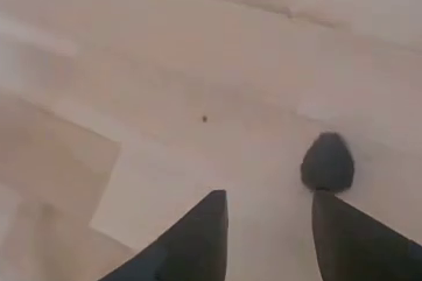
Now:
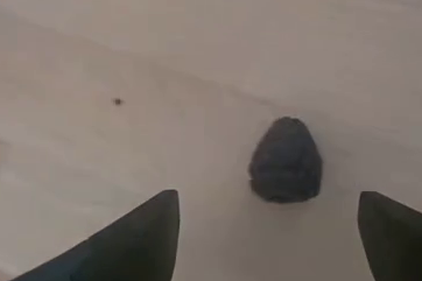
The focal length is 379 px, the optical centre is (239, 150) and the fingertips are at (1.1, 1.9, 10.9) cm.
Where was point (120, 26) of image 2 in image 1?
[208, 64]
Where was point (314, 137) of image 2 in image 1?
[349, 146]
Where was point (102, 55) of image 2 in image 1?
[193, 85]
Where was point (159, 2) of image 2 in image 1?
[237, 49]
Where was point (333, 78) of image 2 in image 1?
[366, 104]
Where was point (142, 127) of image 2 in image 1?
[222, 137]
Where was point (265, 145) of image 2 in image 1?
[311, 151]
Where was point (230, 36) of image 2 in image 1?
[289, 73]
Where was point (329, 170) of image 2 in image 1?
[360, 171]
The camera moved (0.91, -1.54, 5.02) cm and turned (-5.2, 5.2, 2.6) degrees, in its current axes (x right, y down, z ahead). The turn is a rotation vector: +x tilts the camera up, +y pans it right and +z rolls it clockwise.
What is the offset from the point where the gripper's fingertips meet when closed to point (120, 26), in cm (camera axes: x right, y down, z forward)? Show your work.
Same point in image 1: (208, 64)
Lens distortion: small
Without the rotation = (208, 64) rotated by (5.2, -5.2, -2.6) degrees = (167, 28)
Parallax in x = 167 - 120 = 47 px
Pixels from centre = 167 - 239 = -72 px
Depth = (focal length * move right - pixels from centre * move ahead) / parallax = (379 * 0.91 - (-72) * 5.02) / 47 = (344.89 - (-361.44)) / 47 = 706.33 / 47 = 15.0 cm
Right of the camera = (x - centre x) * depth / focal length = (120 - 239) * 15.0 / 379 = -4.7 cm
Down from the camera = (y - centre y) * depth / focal length = (26 - 150) * 15.0 / 379 = -4.9 cm
Offset = (right, down, depth) - fingertips = (-4.7, -4.9, 15.0) - (1.1, 1.9, 10.9) = (-5.8, -6.8, 4.1) cm
If I closed now, would that point be between the fingertips? no
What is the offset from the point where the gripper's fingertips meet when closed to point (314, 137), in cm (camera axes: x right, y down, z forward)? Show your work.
Same point in image 1: (349, 146)
Lens distortion: small
Without the rotation = (349, 146) rotated by (5.2, -5.2, -2.6) degrees = (312, 108)
Parallax in y = 108 - 137 = -29 px
Pixels from centre = 108 - 150 = -42 px
Depth = (focal length * move down - pixels from centre * move ahead) / parallax = (379 * (-1.54) - (-42) * 5.02) / (-29) = (-583.66 - (-210.84)) / (-29) = -372.82 / (-29) = 12.9 cm
Right of the camera = (x - centre x) * depth / focal length = (314 - 239) * 12.9 / 379 = 2.6 cm
Down from the camera = (y - centre y) * depth / focal length = (137 - 150) * 12.9 / 379 = -0.4 cm
Offset = (right, down, depth) - fingertips = (2.6, -0.4, 12.9) - (1.1, 1.9, 10.9) = (1.5, -2.3, 2.0) cm
If I closed now, would that point be between the fingertips? no
